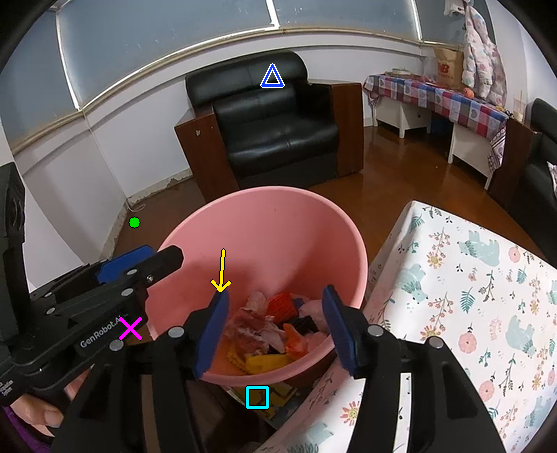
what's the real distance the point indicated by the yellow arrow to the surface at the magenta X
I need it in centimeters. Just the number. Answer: 5.4
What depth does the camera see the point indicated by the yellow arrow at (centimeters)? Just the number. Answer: 11.2
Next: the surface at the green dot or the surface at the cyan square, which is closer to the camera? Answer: surface at the cyan square
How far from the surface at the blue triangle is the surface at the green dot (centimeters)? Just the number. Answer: 141.5
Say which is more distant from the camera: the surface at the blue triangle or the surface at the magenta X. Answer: surface at the blue triangle
